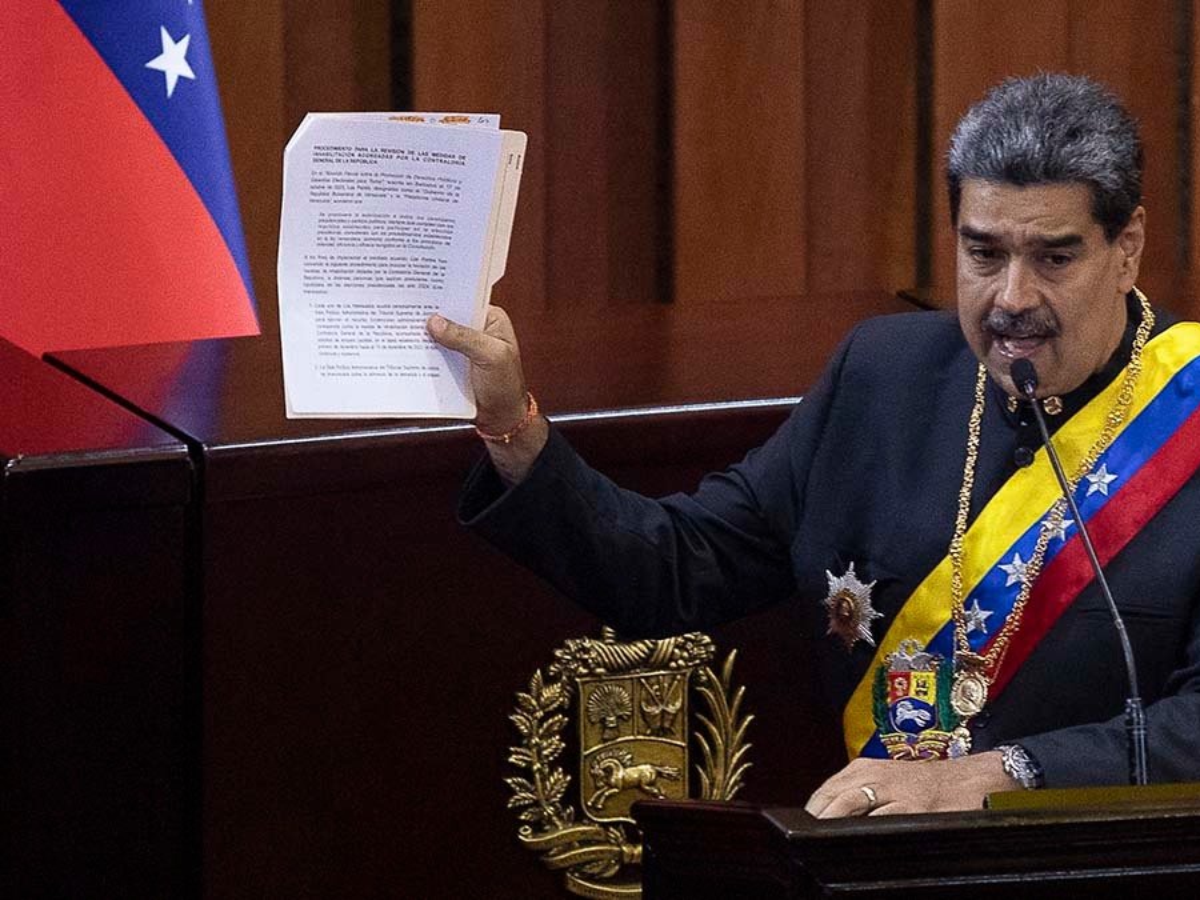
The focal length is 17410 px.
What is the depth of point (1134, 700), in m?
13.408
